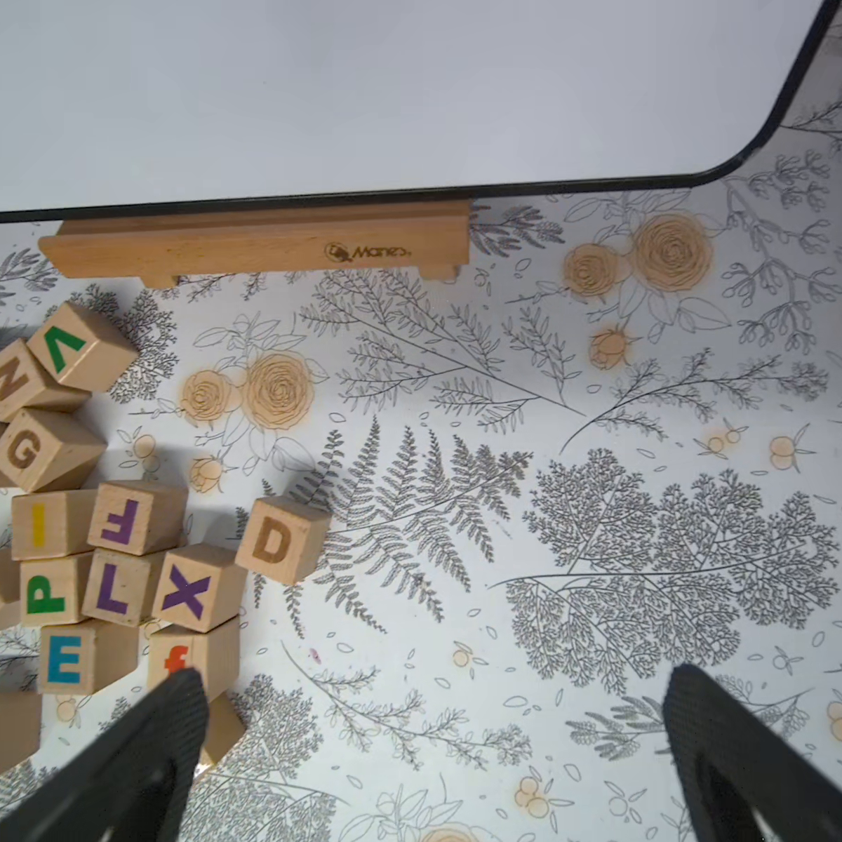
Operator: Where is the pale block @ column 139, row 510 left-right relative to the gripper fingers, and how far, in cm?
Robot: Left 14.1 cm
Operator: Where is the white flower-print table cover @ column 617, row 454 left-right relative to the gripper fingers, and how far, in cm?
Robot: Right 9.1 cm
Operator: How far should I advance the hand so its fingertips are level with the white flower-print table cover, in cm?
Robot: 14.2 cm
Operator: What is the remaining forward travel for the fingers to reach the pale block @ column 139, row 510, in cm?
Robot: 12.2 cm
